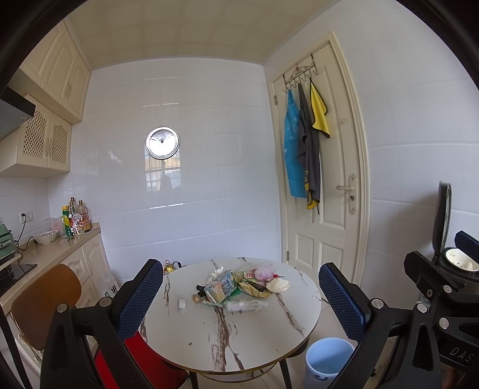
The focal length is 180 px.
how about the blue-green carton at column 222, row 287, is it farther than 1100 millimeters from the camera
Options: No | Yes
No
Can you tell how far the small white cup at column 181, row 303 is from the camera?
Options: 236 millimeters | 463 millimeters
463 millimeters
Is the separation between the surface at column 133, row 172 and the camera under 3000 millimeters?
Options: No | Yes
Yes
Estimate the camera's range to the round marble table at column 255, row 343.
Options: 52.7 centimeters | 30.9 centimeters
30.9 centimeters
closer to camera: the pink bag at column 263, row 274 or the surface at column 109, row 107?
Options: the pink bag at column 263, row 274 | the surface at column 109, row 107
the pink bag at column 263, row 274
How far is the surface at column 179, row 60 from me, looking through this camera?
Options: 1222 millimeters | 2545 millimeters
1222 millimeters
